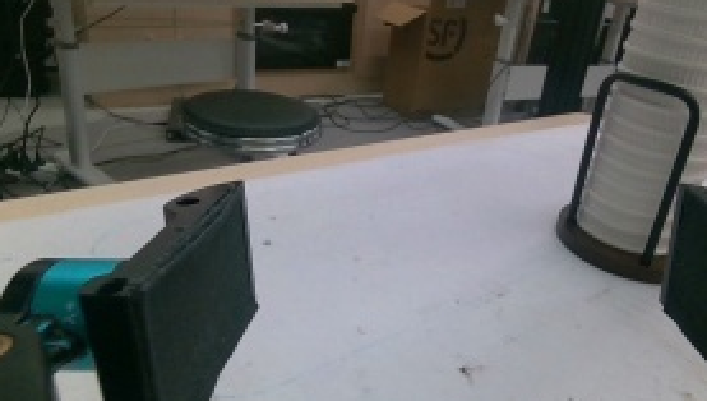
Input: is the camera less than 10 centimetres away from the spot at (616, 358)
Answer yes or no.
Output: No.
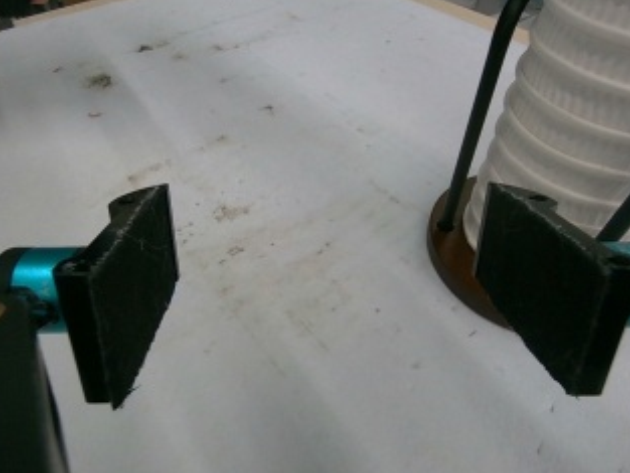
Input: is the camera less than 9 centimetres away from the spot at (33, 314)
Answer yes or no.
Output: Yes.
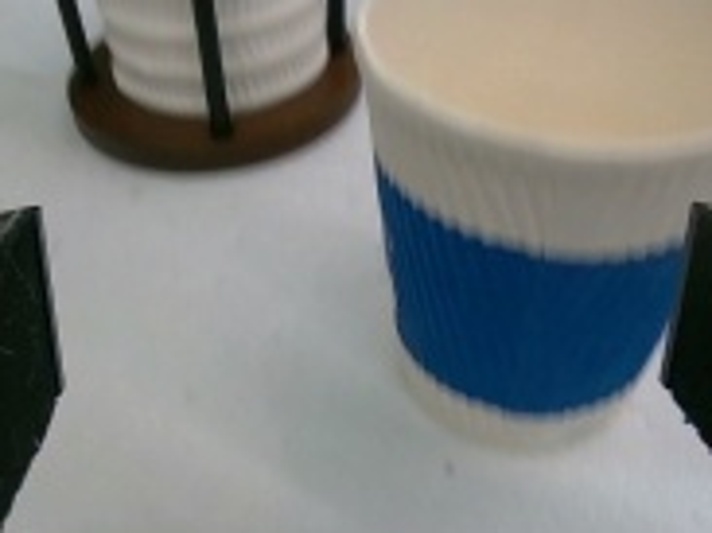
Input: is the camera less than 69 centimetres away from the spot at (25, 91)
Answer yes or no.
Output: Yes.
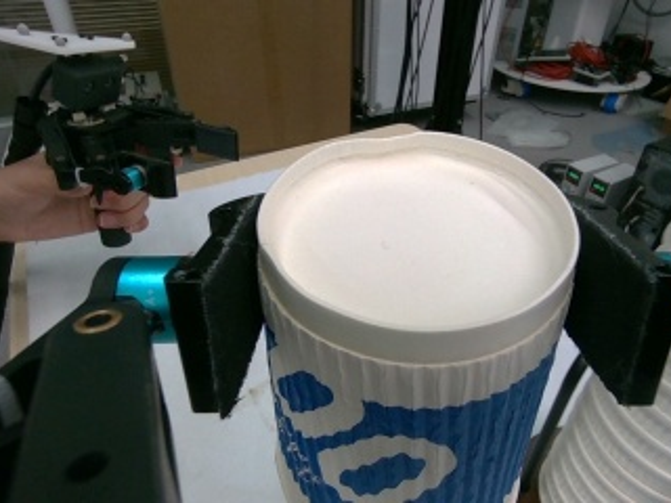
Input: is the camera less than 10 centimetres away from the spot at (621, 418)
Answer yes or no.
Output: No.
